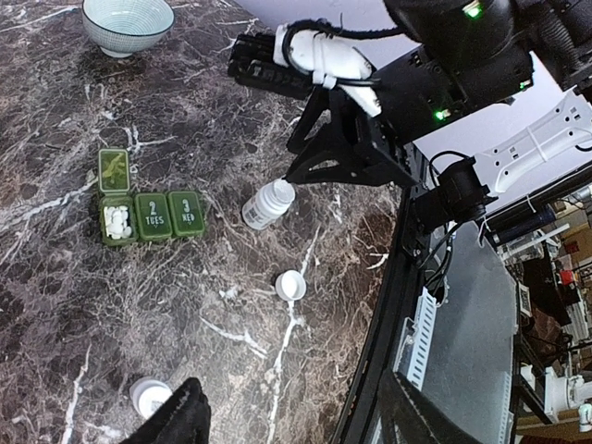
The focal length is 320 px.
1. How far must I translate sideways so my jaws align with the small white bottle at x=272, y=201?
Left: 1.8 cm.
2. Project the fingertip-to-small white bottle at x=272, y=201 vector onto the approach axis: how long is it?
21.1 cm.
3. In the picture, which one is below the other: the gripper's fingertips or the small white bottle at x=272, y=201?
The gripper's fingertips.
